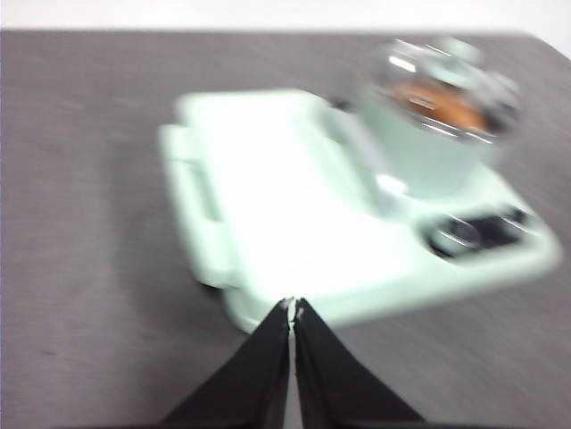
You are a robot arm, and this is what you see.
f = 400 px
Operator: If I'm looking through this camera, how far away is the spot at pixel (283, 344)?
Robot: It's roughly 97 mm from the lens.
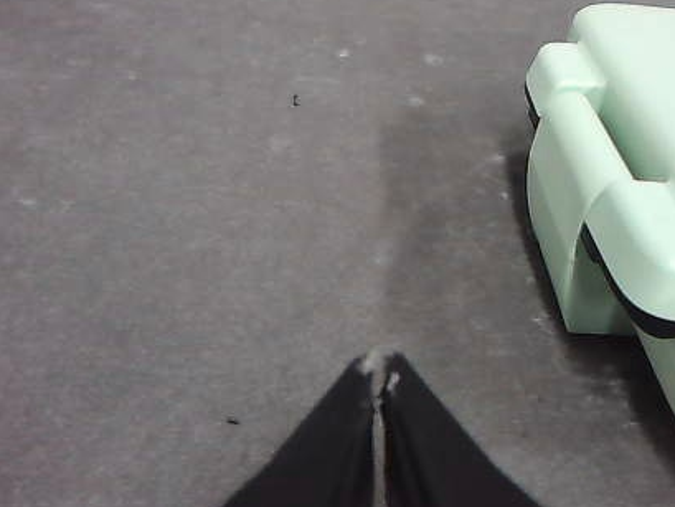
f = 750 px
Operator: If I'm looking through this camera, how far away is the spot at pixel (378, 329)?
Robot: It's roughly 303 mm from the lens.
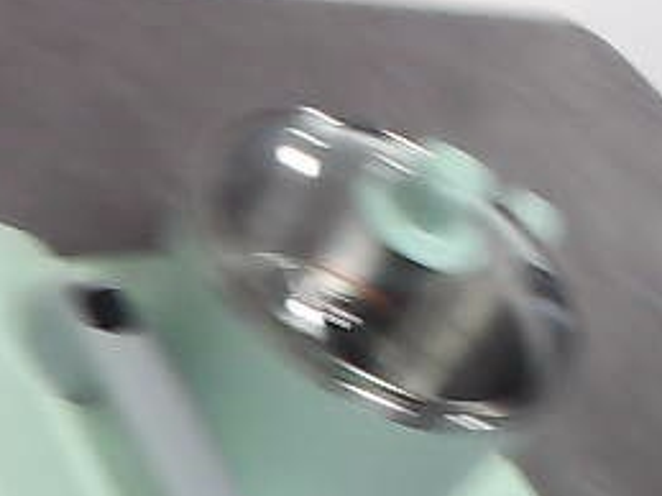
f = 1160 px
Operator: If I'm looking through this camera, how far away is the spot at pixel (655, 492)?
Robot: It's roughly 642 mm from the lens.
